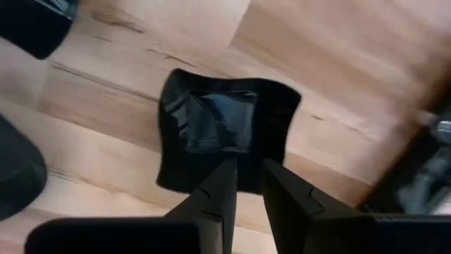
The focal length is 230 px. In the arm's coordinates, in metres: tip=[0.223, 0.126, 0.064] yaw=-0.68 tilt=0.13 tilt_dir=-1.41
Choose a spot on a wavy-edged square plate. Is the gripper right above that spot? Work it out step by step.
Wavy-edged square plate: at (225, 127)
Where the gripper would land: (235, 110)
Error right in the picture ≈ -0.008 m
Error up in the picture ≈ -0.013 m
Picture right, in the arm's axes = (cos(yaw), sin(yaw)) = (cos(-0.68), sin(-0.68)) = (0.778, -0.629)
Picture up, in the arm's axes = (-sin(yaw), cos(yaw)) = (0.629, 0.778)
Move = error right × picture right + error up × picture up = -0.008 × (0.778, -0.629) + (-0.013) × (0.629, 0.778) = (-0.014, -0.005) m
New position = tip + move = (0.223, 0.126) + (-0.014, -0.005) = (0.209, 0.121) m
Distance to move = √((-0.014)² + (-0.005)²) = 0.015 m
Lined up (within 0.02 m)? 0.015 < 0.02, so yes
